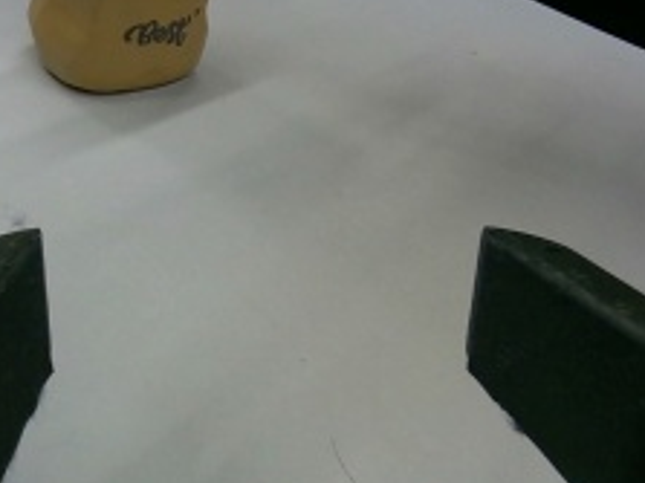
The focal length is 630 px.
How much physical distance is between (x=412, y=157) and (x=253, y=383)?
16.3cm

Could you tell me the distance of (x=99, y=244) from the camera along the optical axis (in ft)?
0.69

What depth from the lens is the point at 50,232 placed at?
0.682 feet

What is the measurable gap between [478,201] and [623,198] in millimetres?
90

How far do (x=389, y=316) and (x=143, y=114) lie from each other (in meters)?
0.14

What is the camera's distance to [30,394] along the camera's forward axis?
0.274 ft

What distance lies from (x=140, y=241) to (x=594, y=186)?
24.1 centimetres

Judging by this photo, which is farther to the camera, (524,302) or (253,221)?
(253,221)

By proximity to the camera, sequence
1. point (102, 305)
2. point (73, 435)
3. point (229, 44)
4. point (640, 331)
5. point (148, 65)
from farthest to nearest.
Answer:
point (229, 44)
point (148, 65)
point (102, 305)
point (73, 435)
point (640, 331)

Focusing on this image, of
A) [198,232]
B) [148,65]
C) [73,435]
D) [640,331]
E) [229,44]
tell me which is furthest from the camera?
[229,44]

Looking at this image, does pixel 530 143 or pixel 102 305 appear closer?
pixel 102 305

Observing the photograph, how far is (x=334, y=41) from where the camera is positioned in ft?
1.28

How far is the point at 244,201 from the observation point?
254mm

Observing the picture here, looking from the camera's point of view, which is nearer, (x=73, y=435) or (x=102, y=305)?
(x=73, y=435)

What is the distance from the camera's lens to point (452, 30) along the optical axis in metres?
0.46

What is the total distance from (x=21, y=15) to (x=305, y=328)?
232 mm

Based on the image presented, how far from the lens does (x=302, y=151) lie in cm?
29.2

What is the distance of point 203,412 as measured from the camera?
18.0 cm

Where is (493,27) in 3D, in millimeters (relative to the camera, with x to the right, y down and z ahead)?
(122, -158, 485)

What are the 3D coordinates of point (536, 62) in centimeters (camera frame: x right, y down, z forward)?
(14.3, -12.3, 45.5)

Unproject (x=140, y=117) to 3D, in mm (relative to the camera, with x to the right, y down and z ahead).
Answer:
(-83, -56, 274)

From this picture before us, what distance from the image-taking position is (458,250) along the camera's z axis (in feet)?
0.90

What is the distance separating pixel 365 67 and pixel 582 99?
0.487 ft
